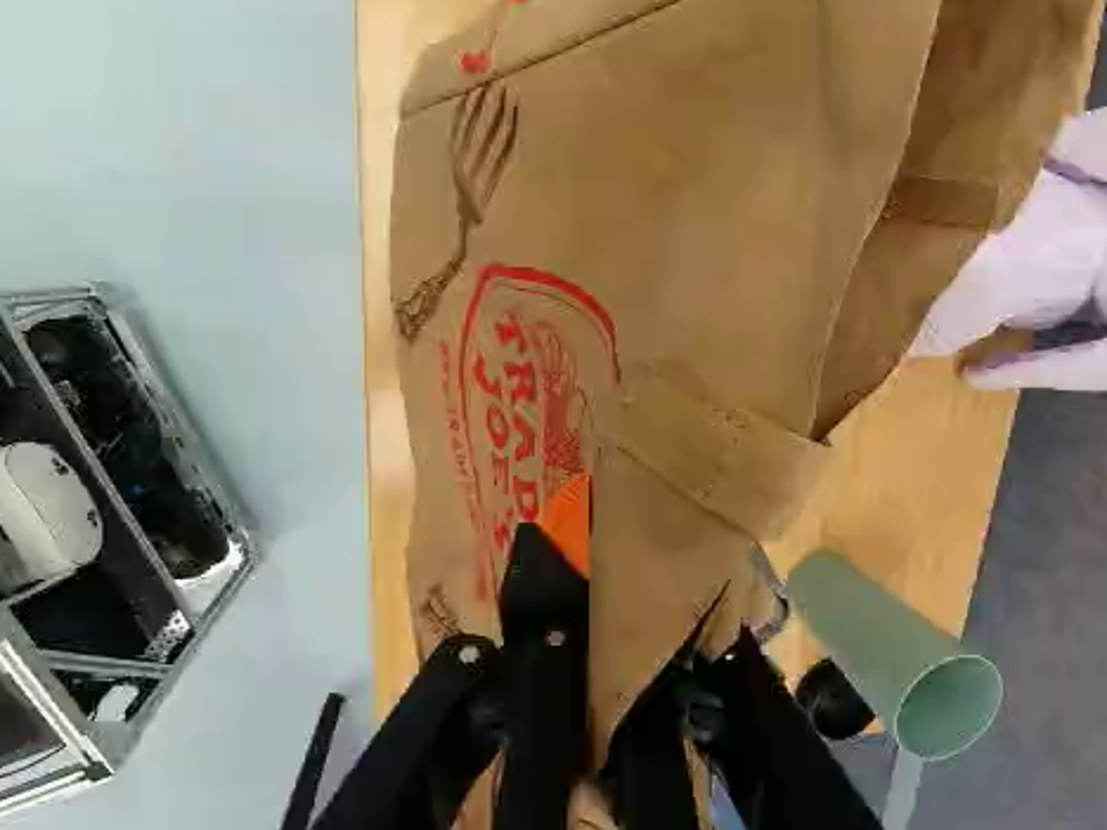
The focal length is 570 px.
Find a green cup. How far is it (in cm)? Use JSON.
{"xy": [935, 691], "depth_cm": 43.8}
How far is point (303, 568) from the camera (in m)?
1.173
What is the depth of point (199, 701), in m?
1.200
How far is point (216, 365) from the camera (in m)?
1.038
